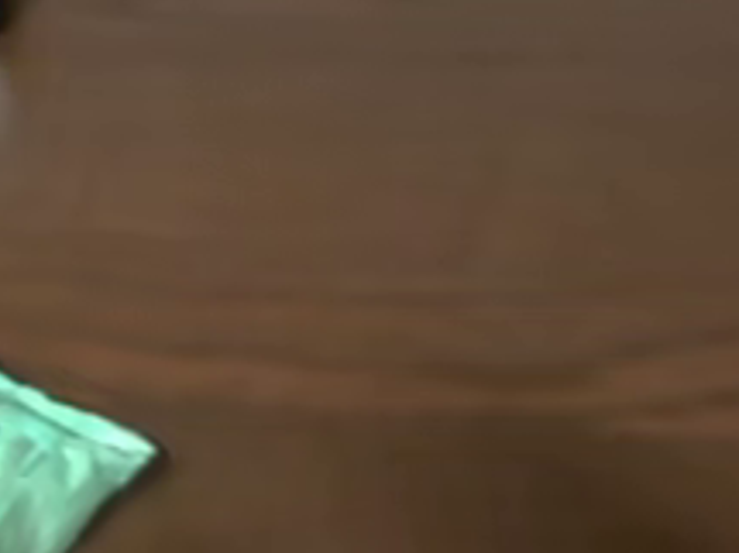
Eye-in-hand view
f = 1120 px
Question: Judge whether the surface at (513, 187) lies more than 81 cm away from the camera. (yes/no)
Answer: no

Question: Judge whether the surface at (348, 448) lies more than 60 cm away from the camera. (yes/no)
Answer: no

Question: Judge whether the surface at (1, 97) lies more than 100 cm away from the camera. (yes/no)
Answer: no

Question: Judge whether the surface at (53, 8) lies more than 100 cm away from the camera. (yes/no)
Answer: no

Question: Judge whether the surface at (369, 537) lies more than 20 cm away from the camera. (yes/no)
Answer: yes

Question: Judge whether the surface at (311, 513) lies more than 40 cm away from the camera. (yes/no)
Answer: no

